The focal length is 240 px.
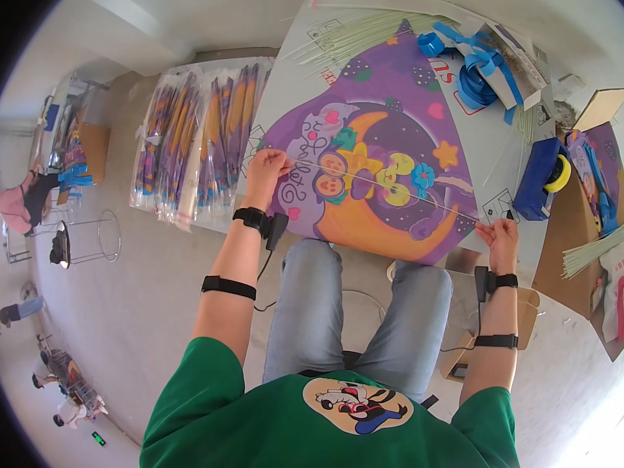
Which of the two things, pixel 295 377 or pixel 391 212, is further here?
pixel 391 212

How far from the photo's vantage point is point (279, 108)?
0.488 meters

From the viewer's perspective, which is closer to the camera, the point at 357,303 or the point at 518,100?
the point at 518,100

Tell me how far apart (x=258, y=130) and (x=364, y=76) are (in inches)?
10.55

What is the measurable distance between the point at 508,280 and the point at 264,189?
1.605 feet

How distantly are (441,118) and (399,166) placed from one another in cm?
15.3

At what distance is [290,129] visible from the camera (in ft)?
1.607

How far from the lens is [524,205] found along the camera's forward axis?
36.6 cm

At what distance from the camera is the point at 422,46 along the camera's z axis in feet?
1.272

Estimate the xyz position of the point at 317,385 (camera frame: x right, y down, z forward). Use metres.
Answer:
(0.003, 0.221, 0.299)

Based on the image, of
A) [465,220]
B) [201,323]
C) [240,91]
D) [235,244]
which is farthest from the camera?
[240,91]

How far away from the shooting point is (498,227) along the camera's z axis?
38.0 centimetres

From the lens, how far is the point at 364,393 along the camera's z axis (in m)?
0.280

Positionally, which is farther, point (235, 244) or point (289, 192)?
point (289, 192)

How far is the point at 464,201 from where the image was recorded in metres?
0.439

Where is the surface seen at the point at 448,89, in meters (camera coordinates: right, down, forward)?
(0.302, -0.340, 0.411)

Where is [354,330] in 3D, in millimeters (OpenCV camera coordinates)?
(181, 431, 993)

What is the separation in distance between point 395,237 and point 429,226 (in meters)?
0.078

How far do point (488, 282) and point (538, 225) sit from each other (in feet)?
0.868

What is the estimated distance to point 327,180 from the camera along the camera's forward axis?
1.607 ft

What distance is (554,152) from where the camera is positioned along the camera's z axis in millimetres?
290

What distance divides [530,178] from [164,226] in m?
1.423

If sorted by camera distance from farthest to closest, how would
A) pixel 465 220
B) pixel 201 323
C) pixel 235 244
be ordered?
pixel 465 220 → pixel 235 244 → pixel 201 323
